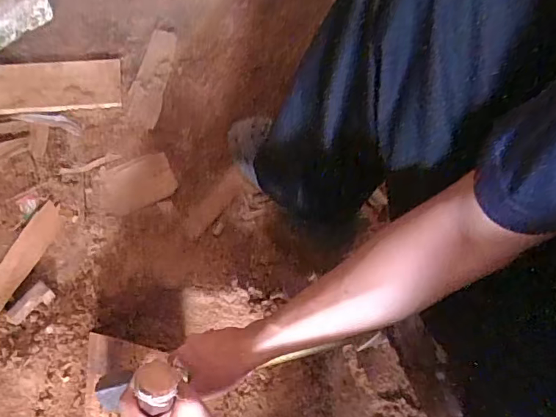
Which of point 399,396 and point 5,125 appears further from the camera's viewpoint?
point 5,125

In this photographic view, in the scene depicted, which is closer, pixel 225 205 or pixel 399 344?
pixel 399 344

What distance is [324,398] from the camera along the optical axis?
2.124 ft

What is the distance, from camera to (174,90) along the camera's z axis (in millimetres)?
869

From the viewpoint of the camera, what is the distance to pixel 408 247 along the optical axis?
41.9 cm

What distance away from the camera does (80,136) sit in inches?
30.57

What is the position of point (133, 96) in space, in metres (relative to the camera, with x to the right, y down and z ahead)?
(-0.253, -0.193, 0.843)

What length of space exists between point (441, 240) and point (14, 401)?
1.745 ft

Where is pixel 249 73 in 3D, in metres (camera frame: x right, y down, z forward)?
(-0.060, -0.242, 0.941)

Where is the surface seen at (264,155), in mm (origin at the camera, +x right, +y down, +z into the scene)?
(-25, -75, 733)

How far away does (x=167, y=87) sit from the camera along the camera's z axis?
863mm

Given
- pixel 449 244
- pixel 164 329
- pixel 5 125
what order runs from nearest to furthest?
pixel 449 244 → pixel 164 329 → pixel 5 125

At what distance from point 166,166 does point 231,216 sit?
0.452ft

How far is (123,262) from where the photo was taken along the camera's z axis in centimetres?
68.8

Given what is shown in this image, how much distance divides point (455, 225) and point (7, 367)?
549 mm

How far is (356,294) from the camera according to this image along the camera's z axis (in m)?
0.437

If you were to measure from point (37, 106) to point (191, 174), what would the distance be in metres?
0.281

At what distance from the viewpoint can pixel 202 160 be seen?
0.833m

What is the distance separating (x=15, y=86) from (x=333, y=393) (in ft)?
2.324

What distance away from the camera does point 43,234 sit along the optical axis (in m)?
0.677

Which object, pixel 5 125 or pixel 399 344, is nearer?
pixel 399 344

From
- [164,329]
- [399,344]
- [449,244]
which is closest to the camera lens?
[449,244]

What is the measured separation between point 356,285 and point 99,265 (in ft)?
1.329
